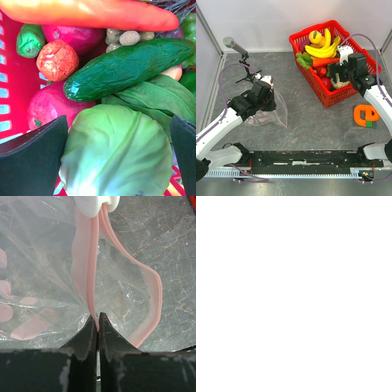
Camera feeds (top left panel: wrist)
How far does the arm still need to advance before the fingertips are even with the cucumber seen at (128, 67)? In cm, please. Just the number.
Answer:
5.9
Which direction and how far sideways to align the fingertips with the cucumber seen at (128, 67)? In cm, please.
Answer:
right 0.9
